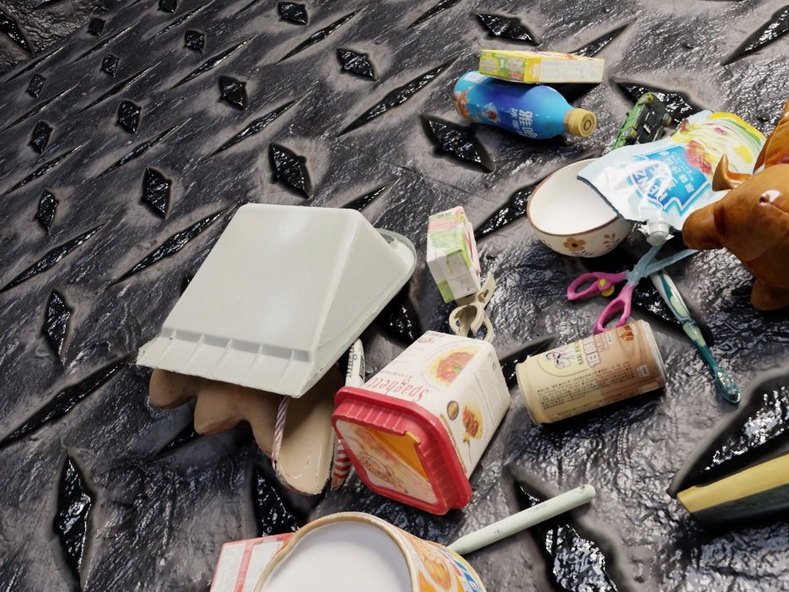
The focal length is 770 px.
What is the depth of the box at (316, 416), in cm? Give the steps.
Edge pixels: (356, 339), (334, 489)
Actual size ≈ 14.2 cm
Size in pixels = √((356 − 334)² + (489 − 339)²) = 152 px
Distance from the camera = focal length × actual size / size in pixels = 770 × 14.2 / 152 = 71.9 cm
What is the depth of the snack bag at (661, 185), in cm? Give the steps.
Edge pixels: (617, 213), (739, 117)
Actual size ≈ 14.8 cm
Size in pixels = √((739 − 617)² + (213 − 117)²) = 155 px
Distance from the camera = focal length × actual size / size in pixels = 770 × 14.8 / 155 = 73.5 cm
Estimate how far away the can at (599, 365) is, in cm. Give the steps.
Edge pixels: (523, 396), (659, 351)
Actual size ≈ 12.0 cm
Size in pixels = √((659 − 523)² + (396 − 351)²) = 143 px
Distance from the camera = focal length × actual size / size in pixels = 770 × 12.0 / 143 = 64.6 cm
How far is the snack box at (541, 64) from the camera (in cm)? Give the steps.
Edge pixels: (479, 64), (604, 69)
Actual size ≈ 15.7 cm
Size in pixels = √((604 − 479)² + (69 − 64)²) = 125 px
Distance from the camera = focal length × actual size / size in pixels = 770 × 15.7 / 125 = 96.7 cm
